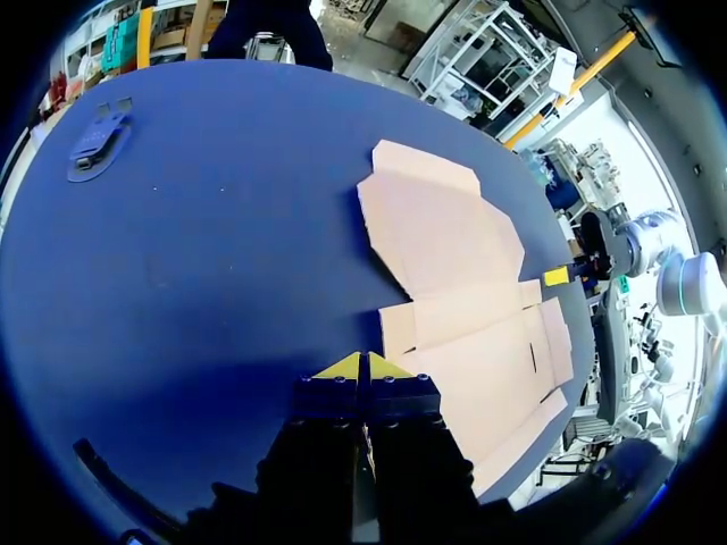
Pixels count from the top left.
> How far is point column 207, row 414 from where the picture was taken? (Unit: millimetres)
98 mm
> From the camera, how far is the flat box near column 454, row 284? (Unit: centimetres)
22 cm
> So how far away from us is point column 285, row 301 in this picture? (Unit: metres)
0.15 m
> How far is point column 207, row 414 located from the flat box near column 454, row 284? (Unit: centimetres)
23 cm
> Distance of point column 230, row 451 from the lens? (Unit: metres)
0.09 m
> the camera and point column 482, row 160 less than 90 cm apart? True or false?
True
